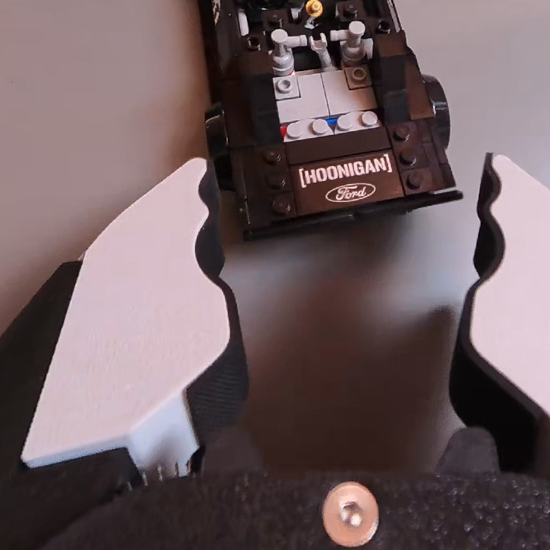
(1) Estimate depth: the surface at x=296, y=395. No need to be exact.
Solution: 15 centimeters
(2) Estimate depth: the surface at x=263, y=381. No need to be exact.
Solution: 15 centimeters
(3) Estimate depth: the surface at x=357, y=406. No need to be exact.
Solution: 15 centimeters
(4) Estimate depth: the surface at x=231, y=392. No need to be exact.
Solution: 8 centimeters
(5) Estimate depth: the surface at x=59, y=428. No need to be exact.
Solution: 7 centimeters
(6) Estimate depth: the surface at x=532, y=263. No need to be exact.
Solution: 8 centimeters
